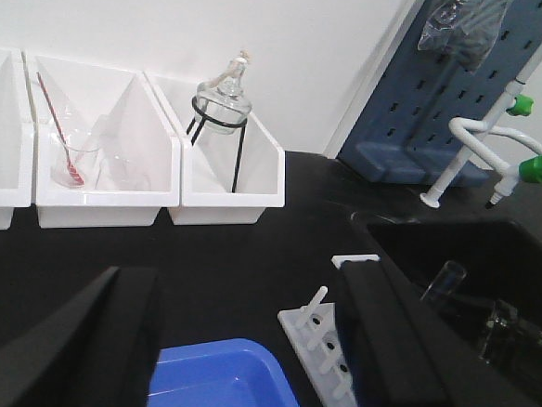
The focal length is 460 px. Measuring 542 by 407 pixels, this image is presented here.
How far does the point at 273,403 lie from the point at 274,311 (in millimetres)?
132

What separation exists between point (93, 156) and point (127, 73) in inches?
5.50

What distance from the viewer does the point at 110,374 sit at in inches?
3.10

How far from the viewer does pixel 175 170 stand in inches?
21.26

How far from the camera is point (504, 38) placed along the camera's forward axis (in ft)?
3.066

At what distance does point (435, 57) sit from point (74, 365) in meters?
0.927

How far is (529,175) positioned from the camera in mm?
697

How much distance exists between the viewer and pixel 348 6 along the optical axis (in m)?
0.752

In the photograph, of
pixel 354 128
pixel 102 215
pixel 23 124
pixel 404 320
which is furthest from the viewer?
pixel 354 128

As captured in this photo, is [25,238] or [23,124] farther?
[25,238]

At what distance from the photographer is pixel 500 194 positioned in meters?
0.755

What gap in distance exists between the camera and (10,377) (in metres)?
0.067

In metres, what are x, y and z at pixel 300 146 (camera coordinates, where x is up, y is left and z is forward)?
(0.116, -0.059, 0.928)

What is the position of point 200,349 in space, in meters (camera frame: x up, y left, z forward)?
(-0.135, 0.066, 0.431)

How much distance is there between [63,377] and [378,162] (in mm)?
885

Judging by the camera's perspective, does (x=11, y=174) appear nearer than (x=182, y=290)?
Yes

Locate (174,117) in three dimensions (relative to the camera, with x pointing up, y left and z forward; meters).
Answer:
(0.111, 0.126, 0.584)

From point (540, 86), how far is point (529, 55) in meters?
0.213

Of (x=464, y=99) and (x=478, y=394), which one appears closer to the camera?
(x=478, y=394)

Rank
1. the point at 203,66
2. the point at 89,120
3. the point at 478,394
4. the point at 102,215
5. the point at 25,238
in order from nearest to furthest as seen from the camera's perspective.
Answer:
the point at 478,394 → the point at 25,238 → the point at 102,215 → the point at 89,120 → the point at 203,66

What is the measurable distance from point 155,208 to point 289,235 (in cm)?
22.0

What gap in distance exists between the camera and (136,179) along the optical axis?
60.0cm

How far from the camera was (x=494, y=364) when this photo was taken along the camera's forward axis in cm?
50.6
